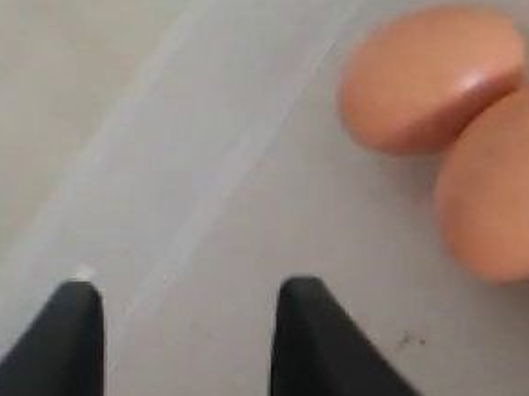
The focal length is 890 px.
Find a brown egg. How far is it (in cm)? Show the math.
Pixel: (433, 68)
Edge pixels: (351, 137), (501, 12)
Apparent span = √((501 - 351)² + (137 - 12)²) = 195 px
Real span ≈ 5.6 cm
Distance from the camera = focal length · real span / apparent span = 890 · 5.6 / 195 = 25.6 cm
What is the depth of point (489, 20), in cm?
26.0
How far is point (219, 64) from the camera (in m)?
0.37
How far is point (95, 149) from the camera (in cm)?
38.1
